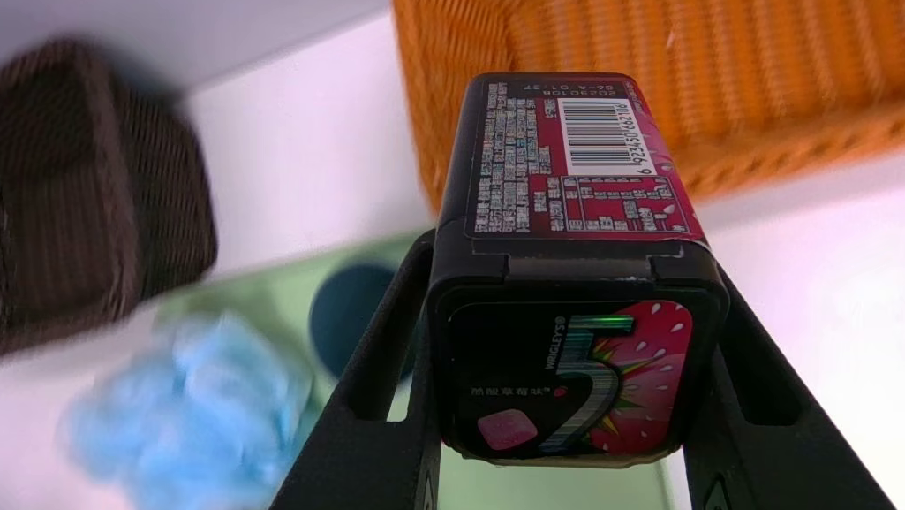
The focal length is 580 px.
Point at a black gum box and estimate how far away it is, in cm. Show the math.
Pixel: (577, 297)
Opposite edges: (432, 266), (718, 272)
Apparent size = sqrt((718 - 432)^2 + (272 - 266)^2) = 286 px
Real size ≈ 4.3 cm
Distance = focal length * real size / apparent size = 580 * 4.3 / 286 = 8.7 cm
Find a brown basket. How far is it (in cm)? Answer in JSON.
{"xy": [75, 226], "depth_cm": 50.3}
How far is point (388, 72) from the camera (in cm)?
41.5
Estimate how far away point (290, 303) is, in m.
0.433
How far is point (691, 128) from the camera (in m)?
0.328
